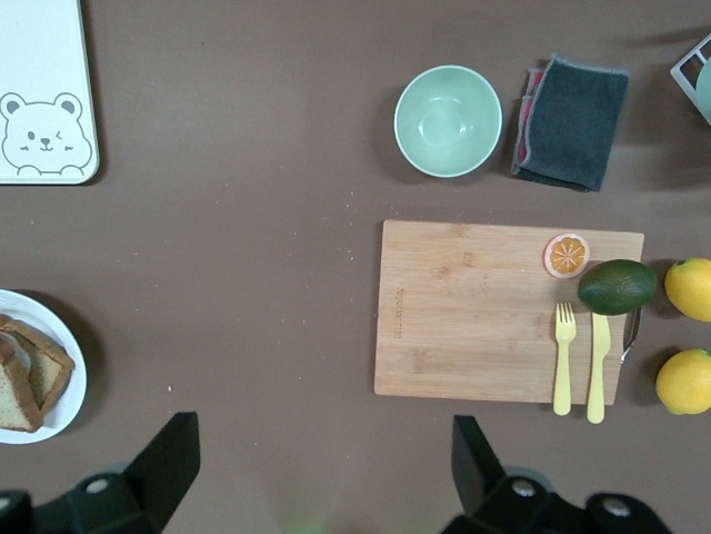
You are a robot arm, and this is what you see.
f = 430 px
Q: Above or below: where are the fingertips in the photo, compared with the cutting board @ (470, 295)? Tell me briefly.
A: In the photo, the fingertips are below the cutting board @ (470, 295).
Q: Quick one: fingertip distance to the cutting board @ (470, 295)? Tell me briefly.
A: Around 42.2cm to the cutting board @ (470, 295).
